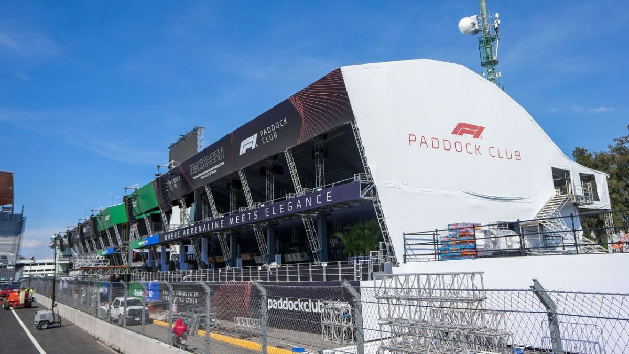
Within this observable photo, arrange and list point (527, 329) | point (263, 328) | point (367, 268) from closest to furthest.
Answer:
point (263, 328) → point (527, 329) → point (367, 268)

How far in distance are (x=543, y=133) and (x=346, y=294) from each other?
2215 centimetres

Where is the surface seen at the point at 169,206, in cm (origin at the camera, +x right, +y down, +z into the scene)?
(-1622, 328, 5141)

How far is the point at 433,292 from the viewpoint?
17.8 metres

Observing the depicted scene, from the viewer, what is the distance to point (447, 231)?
25.2 meters

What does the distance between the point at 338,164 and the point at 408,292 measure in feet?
80.0

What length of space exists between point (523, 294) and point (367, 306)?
5.89 m

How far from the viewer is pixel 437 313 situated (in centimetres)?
1383

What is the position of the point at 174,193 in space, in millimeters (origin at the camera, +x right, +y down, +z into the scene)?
(-14746, 1764, 48312)

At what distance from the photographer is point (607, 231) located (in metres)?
33.5

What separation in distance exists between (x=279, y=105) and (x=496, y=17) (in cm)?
3994

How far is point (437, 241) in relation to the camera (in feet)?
63.2

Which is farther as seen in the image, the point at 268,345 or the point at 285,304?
the point at 285,304

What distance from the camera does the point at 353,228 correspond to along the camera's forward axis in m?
26.6

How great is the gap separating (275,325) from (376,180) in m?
8.68

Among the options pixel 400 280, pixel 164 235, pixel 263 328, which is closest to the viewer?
pixel 263 328

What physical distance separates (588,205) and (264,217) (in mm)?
24246

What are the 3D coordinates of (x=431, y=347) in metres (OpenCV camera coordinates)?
(3.31, 4.85, 13.03)

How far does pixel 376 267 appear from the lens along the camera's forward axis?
22891 mm

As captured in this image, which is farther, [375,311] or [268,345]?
[375,311]

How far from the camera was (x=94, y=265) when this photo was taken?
7125cm

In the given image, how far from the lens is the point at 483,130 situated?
29234 millimetres

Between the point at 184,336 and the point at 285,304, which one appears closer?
the point at 184,336
